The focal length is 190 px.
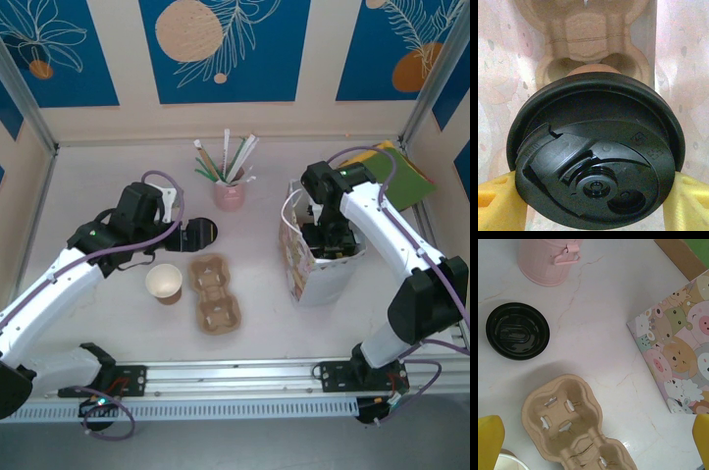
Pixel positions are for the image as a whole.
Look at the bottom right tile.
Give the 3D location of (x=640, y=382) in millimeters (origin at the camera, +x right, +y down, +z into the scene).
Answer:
(94, 55, 376)

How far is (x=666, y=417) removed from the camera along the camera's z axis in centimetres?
38.1

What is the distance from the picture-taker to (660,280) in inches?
18.41

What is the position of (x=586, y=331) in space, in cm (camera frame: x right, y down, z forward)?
(-1.2, -4.3, 35.4)

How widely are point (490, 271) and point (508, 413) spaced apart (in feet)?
0.75

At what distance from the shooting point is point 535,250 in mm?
269

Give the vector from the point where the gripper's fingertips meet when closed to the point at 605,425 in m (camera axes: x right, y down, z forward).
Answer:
(0.019, 0.088, 0.233)

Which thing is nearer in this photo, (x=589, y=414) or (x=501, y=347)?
(x=501, y=347)

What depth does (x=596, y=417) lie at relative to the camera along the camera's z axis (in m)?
0.28

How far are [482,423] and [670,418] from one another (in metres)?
0.38

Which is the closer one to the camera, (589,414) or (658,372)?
(589,414)

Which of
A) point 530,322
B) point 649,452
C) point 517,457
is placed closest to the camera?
point 517,457

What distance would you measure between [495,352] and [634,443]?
11.08 inches

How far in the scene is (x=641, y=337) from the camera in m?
0.37

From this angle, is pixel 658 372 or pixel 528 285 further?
pixel 658 372

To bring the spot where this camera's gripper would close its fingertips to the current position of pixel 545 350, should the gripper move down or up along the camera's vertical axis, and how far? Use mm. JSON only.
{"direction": "up", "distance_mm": 41}

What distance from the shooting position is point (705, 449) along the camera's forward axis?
8.4 cm

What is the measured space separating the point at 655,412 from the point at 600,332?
0.635 feet

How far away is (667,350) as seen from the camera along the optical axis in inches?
12.66

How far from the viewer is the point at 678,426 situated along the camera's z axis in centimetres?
38.9

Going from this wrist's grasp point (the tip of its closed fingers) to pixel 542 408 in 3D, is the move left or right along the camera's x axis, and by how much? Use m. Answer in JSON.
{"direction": "left", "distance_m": 0.080}

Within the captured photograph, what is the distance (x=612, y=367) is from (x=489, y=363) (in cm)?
20.5

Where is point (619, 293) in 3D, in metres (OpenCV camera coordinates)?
(0.055, -0.130, 0.405)

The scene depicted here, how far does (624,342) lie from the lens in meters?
0.38

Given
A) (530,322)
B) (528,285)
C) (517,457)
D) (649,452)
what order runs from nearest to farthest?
1. (517,457)
2. (530,322)
3. (528,285)
4. (649,452)

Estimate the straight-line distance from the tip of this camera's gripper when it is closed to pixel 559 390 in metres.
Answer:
0.20

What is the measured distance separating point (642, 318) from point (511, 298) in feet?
0.75
